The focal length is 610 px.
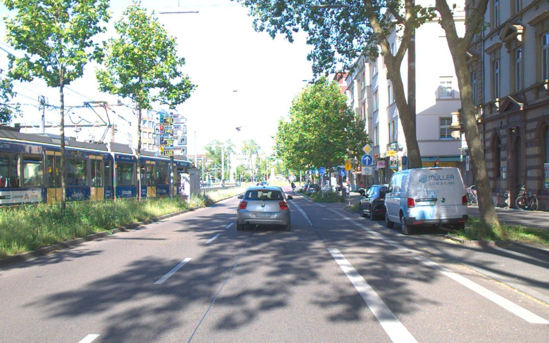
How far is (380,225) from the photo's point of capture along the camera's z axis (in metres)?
22.7

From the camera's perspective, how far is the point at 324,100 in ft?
177

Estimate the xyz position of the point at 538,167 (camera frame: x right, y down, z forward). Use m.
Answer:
(12.44, -0.17, 28.99)

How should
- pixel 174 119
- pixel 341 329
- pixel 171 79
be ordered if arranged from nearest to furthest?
pixel 341 329 → pixel 171 79 → pixel 174 119

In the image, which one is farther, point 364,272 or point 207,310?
point 364,272

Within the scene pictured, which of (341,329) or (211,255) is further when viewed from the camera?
(211,255)

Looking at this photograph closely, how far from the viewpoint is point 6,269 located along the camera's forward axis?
10602 millimetres

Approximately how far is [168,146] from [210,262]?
77.7 feet

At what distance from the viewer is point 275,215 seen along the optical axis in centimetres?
1902

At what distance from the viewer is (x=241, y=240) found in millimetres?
16089

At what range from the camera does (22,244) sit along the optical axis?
1227 centimetres

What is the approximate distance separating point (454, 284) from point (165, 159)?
106 ft

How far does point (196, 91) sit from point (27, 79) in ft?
34.3

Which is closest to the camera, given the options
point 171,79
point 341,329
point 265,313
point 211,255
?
point 341,329

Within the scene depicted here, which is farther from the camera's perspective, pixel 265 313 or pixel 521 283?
pixel 521 283

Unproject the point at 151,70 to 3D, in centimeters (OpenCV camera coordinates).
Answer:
(-537, -417, 2680)

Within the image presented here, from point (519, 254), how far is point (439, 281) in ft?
13.0

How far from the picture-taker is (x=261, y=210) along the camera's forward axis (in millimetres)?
19044

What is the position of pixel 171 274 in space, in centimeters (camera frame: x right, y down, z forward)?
(-171, 163, 1019)

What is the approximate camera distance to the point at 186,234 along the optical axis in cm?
1783

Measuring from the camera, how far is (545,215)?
2324 centimetres

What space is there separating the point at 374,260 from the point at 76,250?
21.5 feet

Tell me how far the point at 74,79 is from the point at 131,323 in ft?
45.7
